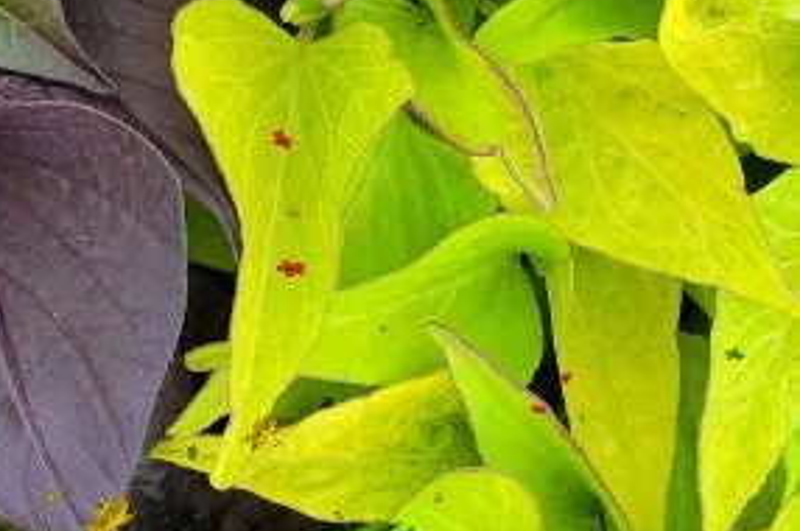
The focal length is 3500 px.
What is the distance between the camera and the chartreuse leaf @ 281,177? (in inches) Measured from the camera, the chartreuse leaf @ 281,177 is 26.7 in away.
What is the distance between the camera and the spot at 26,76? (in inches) Measured from the camera, the spot at 26,76 is 27.8 in away.
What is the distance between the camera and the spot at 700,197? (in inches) Measured from the camera, the spot at 700,197 is 27.0 in away.
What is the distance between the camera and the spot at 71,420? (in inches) Measured from the camera, the spot at 71,420 is 26.7 in away.
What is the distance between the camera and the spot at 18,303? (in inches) Measured from the camera, the spot at 18,303 is 27.1 in away.
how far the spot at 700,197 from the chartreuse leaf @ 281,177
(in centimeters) The estimated distance from the chartreuse leaf @ 281,177 to the spot at 700,197 is 8.3 cm.
